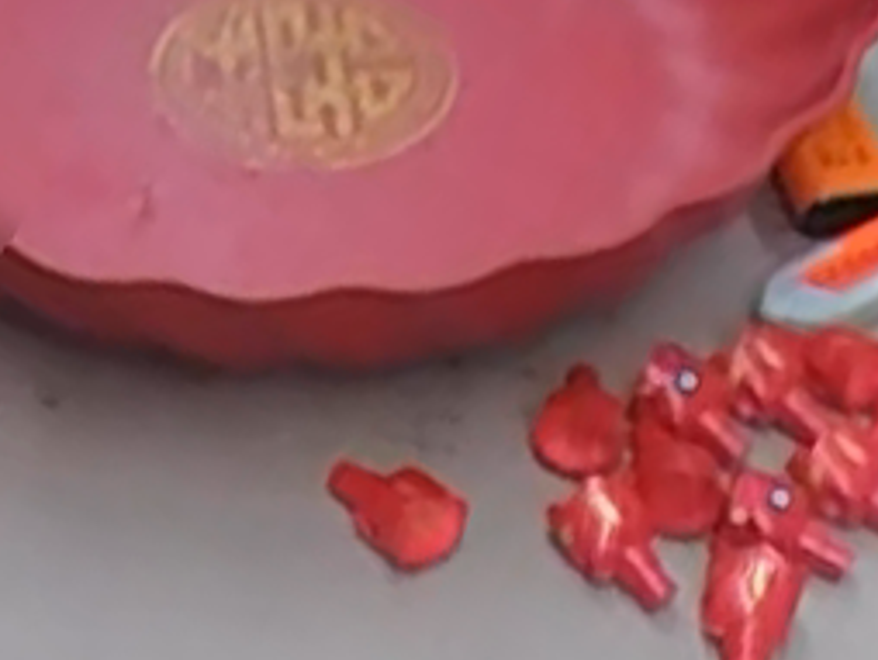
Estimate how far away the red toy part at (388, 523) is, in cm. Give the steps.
Edge pixels: (338, 459), (450, 556)
Physical size ≈ 2.8 cm
Size in pixels = √((450 - 338)² + (556 - 459)²) = 148 px
Focal length ≈ 2010 px
Depth = focal length × physical size / size in pixels = 2010 × 2.8 / 148 = 38.0 cm
